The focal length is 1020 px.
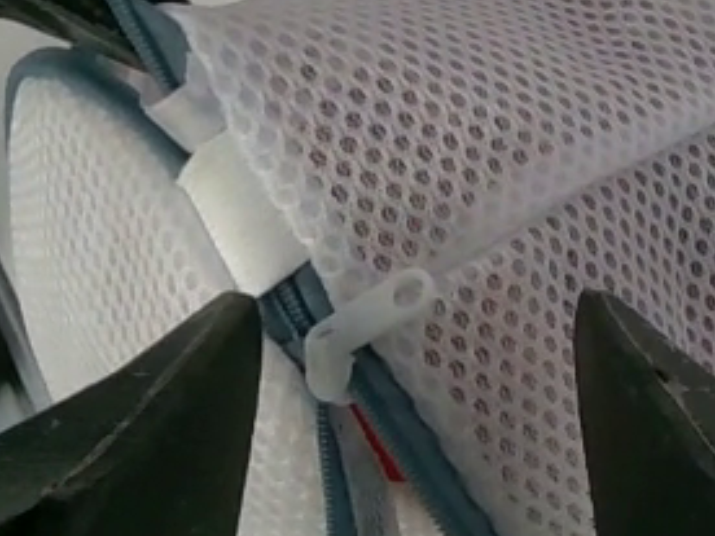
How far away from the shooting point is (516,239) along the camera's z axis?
6.23 inches

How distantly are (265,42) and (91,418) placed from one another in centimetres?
7.7

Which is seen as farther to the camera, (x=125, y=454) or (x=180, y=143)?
(x=180, y=143)

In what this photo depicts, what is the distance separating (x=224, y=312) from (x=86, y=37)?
0.059m

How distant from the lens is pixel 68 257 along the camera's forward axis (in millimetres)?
191

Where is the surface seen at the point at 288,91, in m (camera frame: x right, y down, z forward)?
(-0.010, -0.027, 0.155)

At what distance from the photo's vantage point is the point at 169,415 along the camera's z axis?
0.330 feet

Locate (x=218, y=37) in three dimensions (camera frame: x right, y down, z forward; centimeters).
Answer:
(-2.1, -3.5, 15.4)

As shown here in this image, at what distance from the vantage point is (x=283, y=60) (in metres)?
0.157

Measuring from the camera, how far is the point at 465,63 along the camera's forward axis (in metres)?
0.167

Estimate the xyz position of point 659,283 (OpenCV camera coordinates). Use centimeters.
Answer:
(5.1, 0.3, 17.0)

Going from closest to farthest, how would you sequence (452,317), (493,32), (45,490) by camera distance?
(45,490)
(452,317)
(493,32)

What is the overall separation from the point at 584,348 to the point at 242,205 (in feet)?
0.184

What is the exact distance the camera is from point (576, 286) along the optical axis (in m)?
0.161

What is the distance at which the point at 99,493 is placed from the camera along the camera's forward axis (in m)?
0.081

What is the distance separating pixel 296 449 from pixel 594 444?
0.161 ft

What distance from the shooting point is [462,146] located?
0.524 feet

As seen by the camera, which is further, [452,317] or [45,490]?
[452,317]

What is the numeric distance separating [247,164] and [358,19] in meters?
0.034

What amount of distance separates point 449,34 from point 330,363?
6.1 cm

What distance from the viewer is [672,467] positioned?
0.093 meters

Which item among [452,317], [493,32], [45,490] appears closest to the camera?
[45,490]
